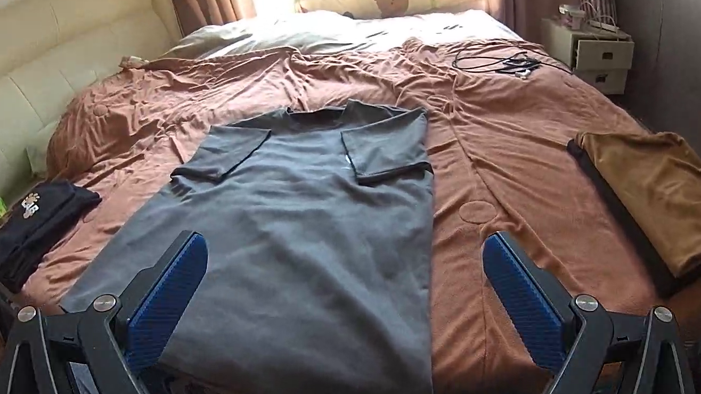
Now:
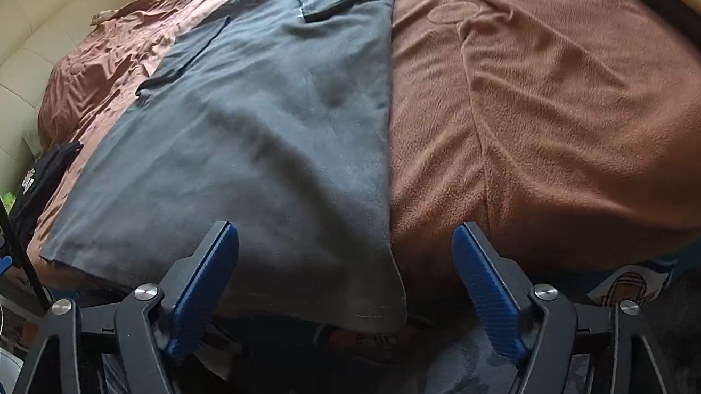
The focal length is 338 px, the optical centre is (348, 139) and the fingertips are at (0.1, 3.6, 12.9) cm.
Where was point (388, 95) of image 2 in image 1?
[429, 280]
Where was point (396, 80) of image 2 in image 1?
[433, 267]
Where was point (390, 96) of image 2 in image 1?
[430, 281]
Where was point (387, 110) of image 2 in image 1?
[428, 291]
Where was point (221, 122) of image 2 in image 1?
[288, 261]
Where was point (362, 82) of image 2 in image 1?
[410, 264]
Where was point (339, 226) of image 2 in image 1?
[400, 367]
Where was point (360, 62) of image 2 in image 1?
[409, 246]
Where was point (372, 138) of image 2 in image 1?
[419, 312]
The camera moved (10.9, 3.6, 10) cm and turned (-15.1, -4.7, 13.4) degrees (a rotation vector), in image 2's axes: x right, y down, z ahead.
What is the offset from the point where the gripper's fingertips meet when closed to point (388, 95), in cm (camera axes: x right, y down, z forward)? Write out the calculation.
Same point in image 1: (429, 280)
Lens distortion: too large to triangulate
Depth by eye ≈ 28.7 cm
Right of the camera = (x − centre x) × depth / focal length = (388 − 348) × 28.7 / 338 = 3.4 cm
Down from the camera = (y − centre y) × depth / focal length = (95 − 139) × 28.7 / 338 = -3.7 cm
Offset = (right, down, depth) − fingertips = (3.4, -3.7, 28.7) − (0.1, 3.6, 12.9) = (3.3, -7.3, 15.8) cm
Between the fingers? no
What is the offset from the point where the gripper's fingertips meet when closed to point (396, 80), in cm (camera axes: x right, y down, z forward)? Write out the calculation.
Same point in image 1: (433, 267)
Lens distortion: too large to triangulate
Depth by eye ≈ 30.2 cm
Right of the camera ≈ 4.4 cm
Down from the camera ≈ -5.4 cm
Offset = (right, down, depth) − fingertips = (4.4, -5.4, 30.2) − (0.1, 3.6, 12.9) = (4.3, -9.0, 17.3) cm
Between the fingers? no
